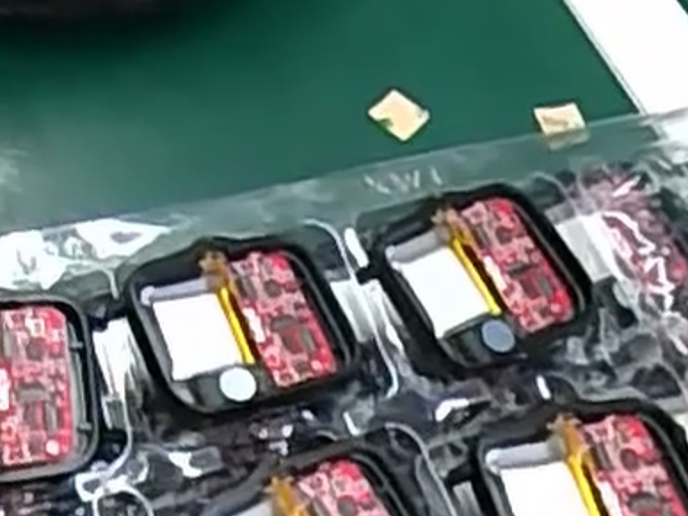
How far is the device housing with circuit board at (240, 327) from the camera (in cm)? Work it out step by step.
Edges: (147, 361), (335, 298)
Physical size ≈ 4.0 cm
Size in pixels = √((335 - 147)² + (361 - 298)²) = 198 px
Focal length ≈ 1240 px
Distance from the camera = focal length · physical size / size in pixels = 1240 · 4.0 / 198 = 25.1 cm
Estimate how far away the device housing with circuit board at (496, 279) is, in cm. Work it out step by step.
Edges: (436, 199), (526, 356)
Physical size ≈ 3.9 cm
Size in pixels = √((526 - 436)² + (356 - 199)²) = 181 px
Distance from the camera = focal length · physical size / size in pixels = 1240 · 3.9 / 181 = 26.7 cm
